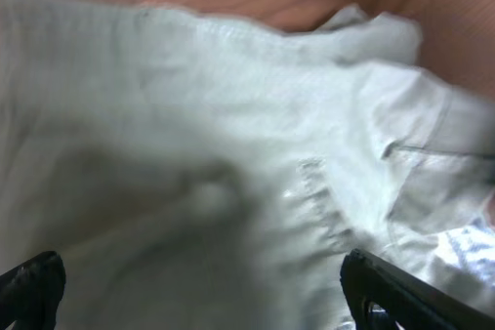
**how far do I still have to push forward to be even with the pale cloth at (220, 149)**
~106 mm

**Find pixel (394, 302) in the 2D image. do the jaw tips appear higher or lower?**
higher

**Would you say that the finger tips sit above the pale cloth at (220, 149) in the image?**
no

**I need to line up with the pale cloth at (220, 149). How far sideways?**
10 mm right

